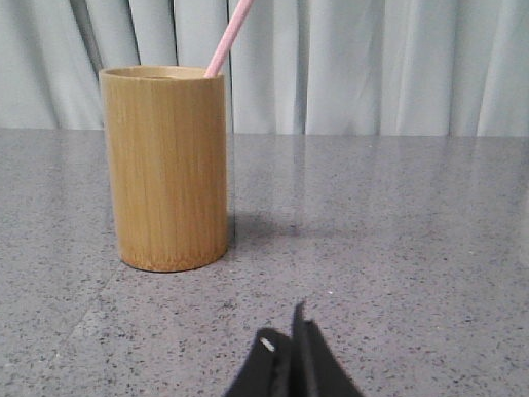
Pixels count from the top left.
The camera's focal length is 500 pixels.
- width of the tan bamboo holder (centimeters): 7.7
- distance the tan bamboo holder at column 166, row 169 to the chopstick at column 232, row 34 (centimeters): 9.5
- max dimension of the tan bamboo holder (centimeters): 15.0
